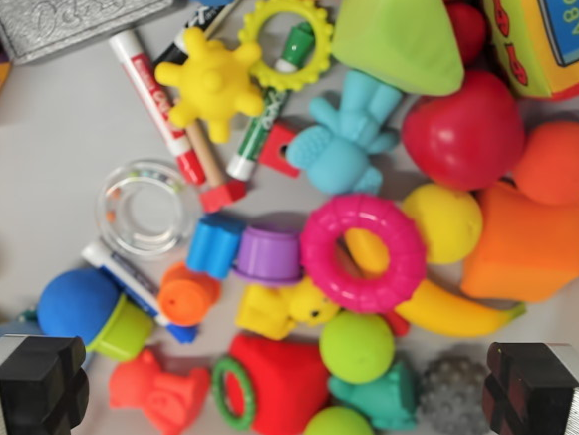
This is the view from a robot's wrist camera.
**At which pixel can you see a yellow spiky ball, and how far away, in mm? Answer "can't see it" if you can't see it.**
(210,82), 324 millimetres

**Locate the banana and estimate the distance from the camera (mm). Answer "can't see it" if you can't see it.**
(444,313), 411 millimetres

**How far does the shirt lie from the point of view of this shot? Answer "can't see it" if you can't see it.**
can't see it

